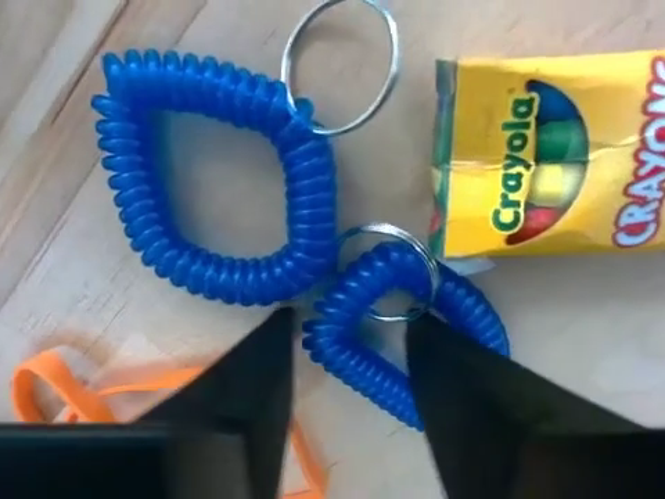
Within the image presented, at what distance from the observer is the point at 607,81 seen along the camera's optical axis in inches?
2.87

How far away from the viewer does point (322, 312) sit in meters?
0.092

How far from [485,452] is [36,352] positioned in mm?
107

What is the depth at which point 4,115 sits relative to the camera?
0.085m

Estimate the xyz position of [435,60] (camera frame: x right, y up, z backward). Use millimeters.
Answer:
(19, 35, -84)

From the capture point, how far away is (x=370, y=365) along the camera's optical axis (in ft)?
0.312

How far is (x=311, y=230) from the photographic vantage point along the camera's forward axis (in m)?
0.085

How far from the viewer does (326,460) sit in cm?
12.7

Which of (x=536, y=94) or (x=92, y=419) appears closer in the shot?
(x=536, y=94)

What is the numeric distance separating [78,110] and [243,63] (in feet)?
0.114

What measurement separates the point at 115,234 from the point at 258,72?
0.153ft

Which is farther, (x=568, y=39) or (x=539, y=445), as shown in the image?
(x=568, y=39)

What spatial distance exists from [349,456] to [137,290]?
0.245ft

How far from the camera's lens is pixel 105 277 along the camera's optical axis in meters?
0.100

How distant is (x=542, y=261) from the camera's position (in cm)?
10.2

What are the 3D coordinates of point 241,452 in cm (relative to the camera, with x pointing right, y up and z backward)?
(-1.1, -2.5, -5.5)

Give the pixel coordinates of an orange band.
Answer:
(68,388)

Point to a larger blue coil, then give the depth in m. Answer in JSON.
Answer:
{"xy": [212, 182], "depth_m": 0.090}

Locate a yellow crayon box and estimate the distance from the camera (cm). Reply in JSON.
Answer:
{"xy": [579, 154], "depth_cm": 7.6}

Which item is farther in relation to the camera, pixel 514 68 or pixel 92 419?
pixel 92 419
